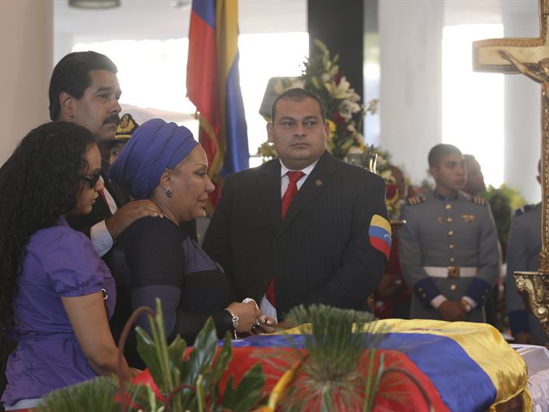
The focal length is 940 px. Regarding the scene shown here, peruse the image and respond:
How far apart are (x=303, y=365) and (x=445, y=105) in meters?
12.5

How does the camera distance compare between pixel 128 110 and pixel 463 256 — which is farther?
pixel 463 256

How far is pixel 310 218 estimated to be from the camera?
3.25 metres

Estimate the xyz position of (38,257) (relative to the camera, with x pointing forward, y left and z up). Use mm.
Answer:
(2040, 514, -112)

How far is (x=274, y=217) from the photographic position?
10.9ft

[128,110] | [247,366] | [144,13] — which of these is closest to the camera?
[247,366]

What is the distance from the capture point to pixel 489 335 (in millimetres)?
2047

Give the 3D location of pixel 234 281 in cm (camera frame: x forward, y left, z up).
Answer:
(332, 14, -27)

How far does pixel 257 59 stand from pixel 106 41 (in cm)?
261

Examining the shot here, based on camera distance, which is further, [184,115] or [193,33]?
[184,115]

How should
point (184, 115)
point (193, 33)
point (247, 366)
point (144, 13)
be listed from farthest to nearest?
1. point (144, 13)
2. point (184, 115)
3. point (193, 33)
4. point (247, 366)

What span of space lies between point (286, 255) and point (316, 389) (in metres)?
1.99

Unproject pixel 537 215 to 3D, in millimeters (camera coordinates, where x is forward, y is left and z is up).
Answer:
(4835, -1362, -48)

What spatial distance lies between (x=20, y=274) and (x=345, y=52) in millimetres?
5312

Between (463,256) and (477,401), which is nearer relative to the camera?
(477,401)

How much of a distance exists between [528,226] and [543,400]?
9.01ft

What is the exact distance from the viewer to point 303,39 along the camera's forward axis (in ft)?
48.4

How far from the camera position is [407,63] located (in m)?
9.16

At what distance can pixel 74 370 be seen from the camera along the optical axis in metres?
2.06

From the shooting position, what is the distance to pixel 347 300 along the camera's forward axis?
3.16 m

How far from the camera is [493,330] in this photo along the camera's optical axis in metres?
2.09

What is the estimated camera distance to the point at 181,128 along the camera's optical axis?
2.33 metres

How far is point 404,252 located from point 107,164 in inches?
97.0
